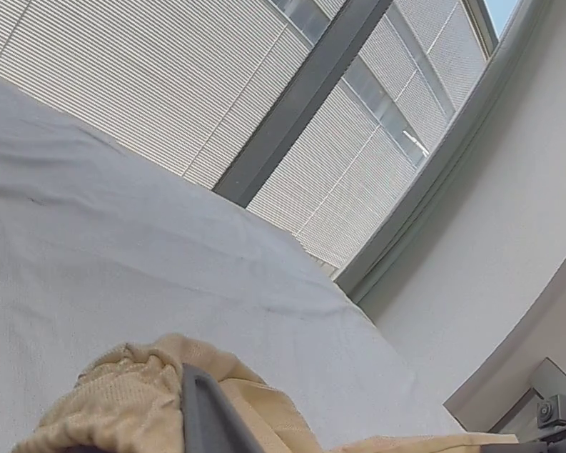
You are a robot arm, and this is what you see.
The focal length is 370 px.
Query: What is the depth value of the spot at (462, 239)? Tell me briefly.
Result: The camera depth at the spot at (462, 239) is 6.7 ft.
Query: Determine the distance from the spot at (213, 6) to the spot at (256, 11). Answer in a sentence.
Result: The spot at (213, 6) and the spot at (256, 11) sit about 0.6 ft from each other.
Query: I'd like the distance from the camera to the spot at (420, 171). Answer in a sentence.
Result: The z-distance from the camera to the spot at (420, 171) is 6.8 ft.
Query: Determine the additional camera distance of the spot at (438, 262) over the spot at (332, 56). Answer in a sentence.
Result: With the spot at (332, 56) set to zero depth, the spot at (438, 262) sits at 2.1 ft.
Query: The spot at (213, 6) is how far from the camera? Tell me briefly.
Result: The camera depth at the spot at (213, 6) is 3.7 ft.
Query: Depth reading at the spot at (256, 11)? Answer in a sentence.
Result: In this image, the depth of the spot at (256, 11) is roughly 4.1 ft.
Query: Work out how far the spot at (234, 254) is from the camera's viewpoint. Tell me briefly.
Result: The depth of the spot at (234, 254) is 3.0 ft.
